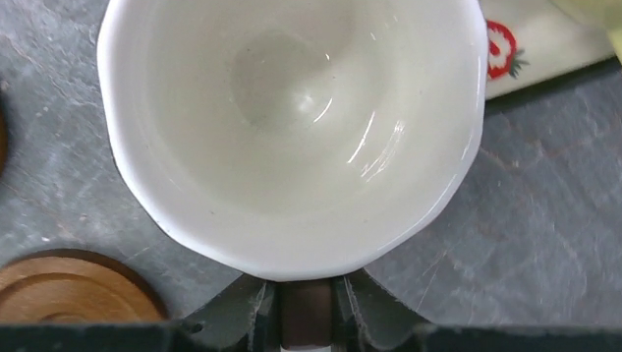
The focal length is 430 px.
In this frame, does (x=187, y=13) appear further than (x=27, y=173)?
No

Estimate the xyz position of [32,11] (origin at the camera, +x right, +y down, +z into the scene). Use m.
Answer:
(-0.130, -0.077, 0.201)

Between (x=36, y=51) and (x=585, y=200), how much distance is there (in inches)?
12.30

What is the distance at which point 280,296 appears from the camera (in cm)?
10.2

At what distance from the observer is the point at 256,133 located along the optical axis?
0.126 meters

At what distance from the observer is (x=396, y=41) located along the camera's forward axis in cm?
10.6

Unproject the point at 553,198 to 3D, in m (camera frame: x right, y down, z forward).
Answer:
(0.147, 0.013, 0.255)

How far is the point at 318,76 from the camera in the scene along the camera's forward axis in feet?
0.423

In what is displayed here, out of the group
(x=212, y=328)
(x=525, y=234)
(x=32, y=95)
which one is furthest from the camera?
(x=525, y=234)

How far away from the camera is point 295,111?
13.1 cm

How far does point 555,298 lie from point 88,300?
0.934 feet

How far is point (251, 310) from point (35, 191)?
0.623ft

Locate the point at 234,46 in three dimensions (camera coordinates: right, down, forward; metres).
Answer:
(-0.021, -0.035, 0.117)

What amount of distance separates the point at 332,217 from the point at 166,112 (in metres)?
0.047

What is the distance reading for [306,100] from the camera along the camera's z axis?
13.1 cm

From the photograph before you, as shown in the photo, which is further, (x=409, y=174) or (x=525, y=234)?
(x=525, y=234)

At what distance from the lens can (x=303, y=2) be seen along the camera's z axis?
0.367 feet

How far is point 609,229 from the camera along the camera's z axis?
0.264 metres

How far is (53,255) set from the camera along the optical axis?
0.220 m

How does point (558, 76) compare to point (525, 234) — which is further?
point (525, 234)

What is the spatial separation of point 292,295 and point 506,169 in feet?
0.618

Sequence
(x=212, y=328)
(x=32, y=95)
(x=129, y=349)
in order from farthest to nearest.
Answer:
(x=32, y=95) → (x=212, y=328) → (x=129, y=349)

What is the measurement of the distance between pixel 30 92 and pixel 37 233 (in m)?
0.073
